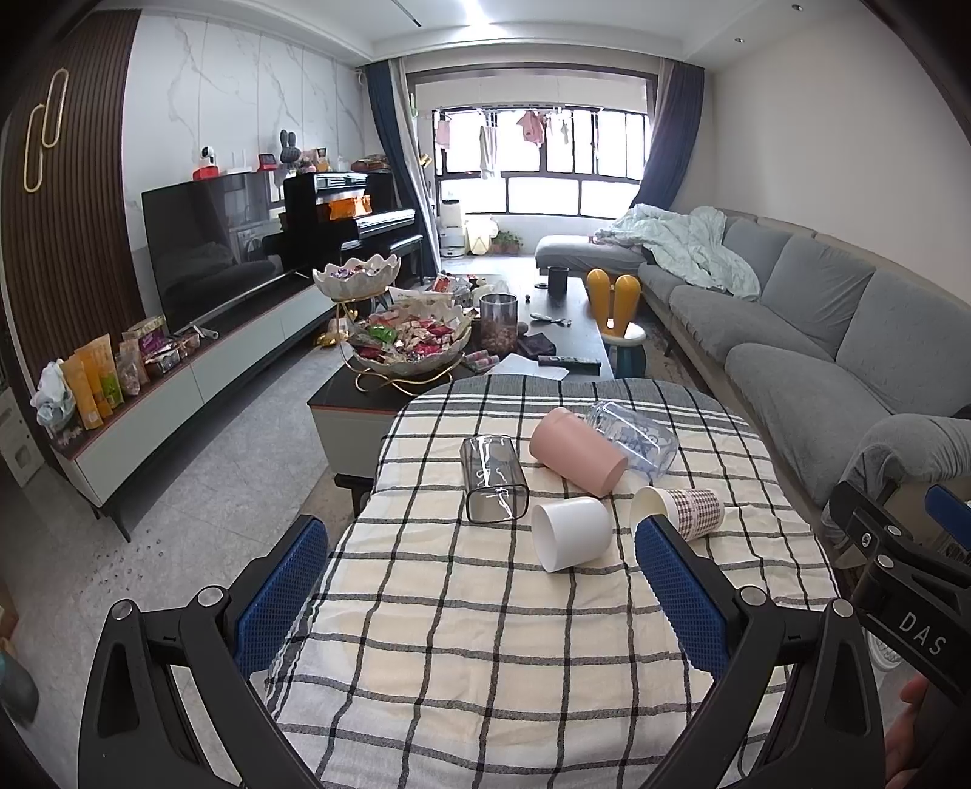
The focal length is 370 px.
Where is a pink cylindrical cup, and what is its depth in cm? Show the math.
Position in the image: (564, 442)
Opposite edges: (538, 424), (618, 480)
Span in pixels = √((618 − 538)² + (480 − 424)²) = 98 px
Real span ≈ 11.6 cm
Depth = focal length × real span ÷ span in pixels = 370 × 11.6 ÷ 98 = 43.8 cm
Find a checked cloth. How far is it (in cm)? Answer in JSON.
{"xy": [436, 661], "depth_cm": 26.6}
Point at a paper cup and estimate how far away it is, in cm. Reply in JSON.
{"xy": [571, 530], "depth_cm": 31.6}
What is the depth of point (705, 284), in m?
1.635
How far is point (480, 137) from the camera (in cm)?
347.6
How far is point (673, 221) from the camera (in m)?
2.219
